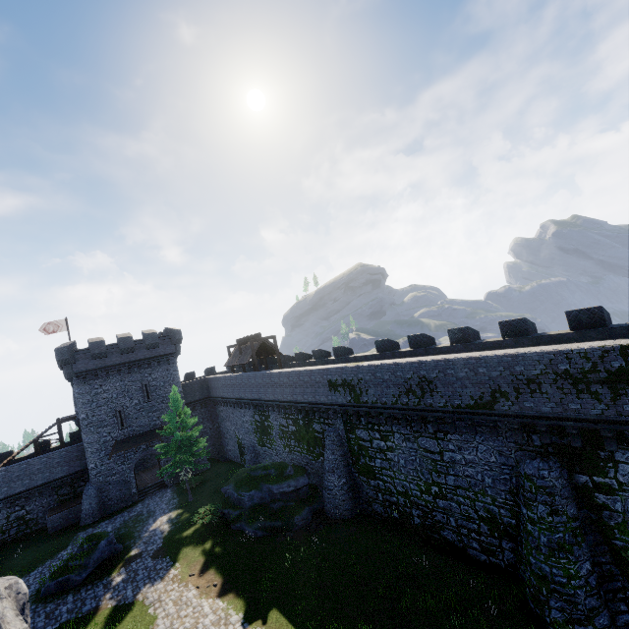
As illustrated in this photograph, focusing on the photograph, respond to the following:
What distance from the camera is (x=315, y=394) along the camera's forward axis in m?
23.7

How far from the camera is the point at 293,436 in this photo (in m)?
27.9

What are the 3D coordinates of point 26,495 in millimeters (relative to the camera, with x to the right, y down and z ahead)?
(-27745, 17441, 30250)

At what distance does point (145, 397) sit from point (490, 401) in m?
34.2

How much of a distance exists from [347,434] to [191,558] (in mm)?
13142

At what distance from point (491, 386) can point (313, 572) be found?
552 inches

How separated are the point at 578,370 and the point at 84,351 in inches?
1534

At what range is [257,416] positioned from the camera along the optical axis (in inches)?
1282

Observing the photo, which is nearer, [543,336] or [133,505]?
[543,336]

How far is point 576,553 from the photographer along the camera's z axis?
11.6 metres

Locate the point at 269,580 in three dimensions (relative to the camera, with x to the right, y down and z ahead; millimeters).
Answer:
(-2486, 14780, 17484)

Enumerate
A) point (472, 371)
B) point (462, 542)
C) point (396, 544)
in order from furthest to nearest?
point (396, 544)
point (462, 542)
point (472, 371)

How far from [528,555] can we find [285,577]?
12288mm

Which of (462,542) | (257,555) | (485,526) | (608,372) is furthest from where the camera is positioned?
(257,555)

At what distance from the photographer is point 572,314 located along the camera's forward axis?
1474 cm

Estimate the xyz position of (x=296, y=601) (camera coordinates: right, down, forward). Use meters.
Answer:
(-0.91, 14.31, 15.66)

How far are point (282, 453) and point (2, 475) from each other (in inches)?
1034

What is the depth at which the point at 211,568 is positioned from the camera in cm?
1953

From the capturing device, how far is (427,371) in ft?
53.1

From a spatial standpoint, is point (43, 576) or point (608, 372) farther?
point (43, 576)

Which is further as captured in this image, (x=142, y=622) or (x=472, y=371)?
(x=142, y=622)

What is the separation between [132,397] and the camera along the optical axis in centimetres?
3422

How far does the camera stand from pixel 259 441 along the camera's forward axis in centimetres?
3303
